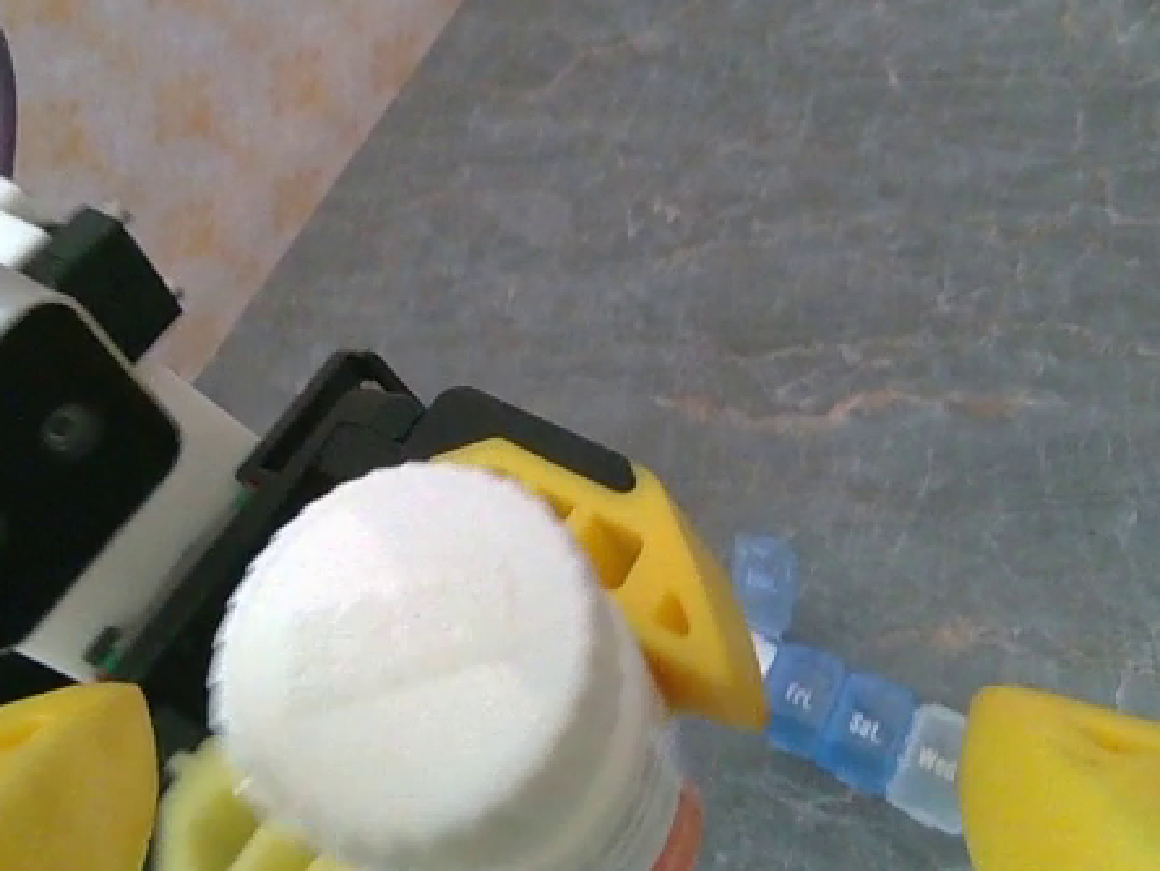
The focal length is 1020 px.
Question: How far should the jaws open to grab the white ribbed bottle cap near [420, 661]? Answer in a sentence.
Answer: The width across the white ribbed bottle cap near [420, 661] works out to 1.7 inches.

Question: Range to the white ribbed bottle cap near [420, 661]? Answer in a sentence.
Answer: The distance between the lens and the white ribbed bottle cap near [420, 661] is 4.0 inches.

